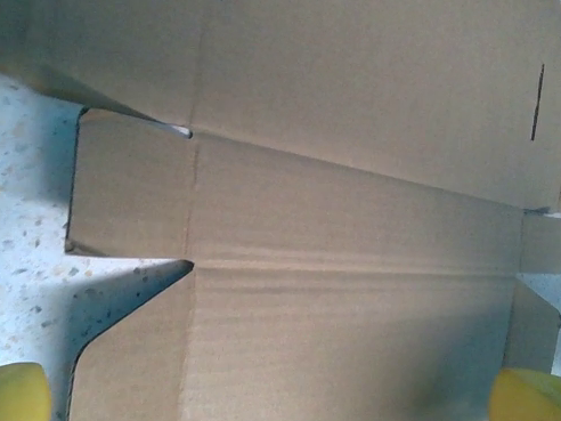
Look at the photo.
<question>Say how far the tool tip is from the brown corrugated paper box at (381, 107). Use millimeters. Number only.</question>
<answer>175</answer>
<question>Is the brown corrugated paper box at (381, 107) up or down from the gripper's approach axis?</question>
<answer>up</answer>
